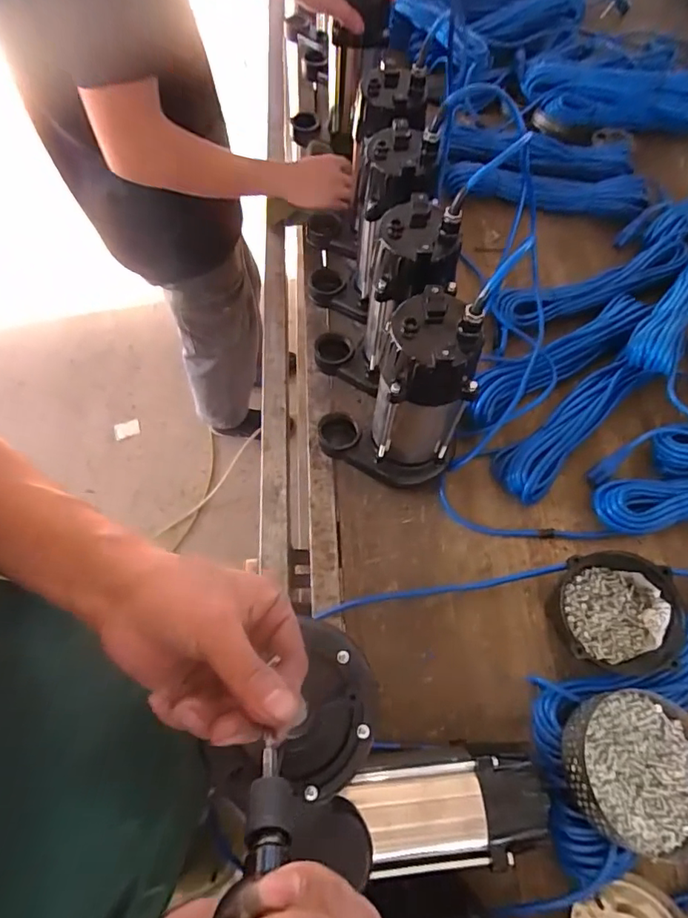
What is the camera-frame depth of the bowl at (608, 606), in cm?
56.6
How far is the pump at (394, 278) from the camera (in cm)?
60.6
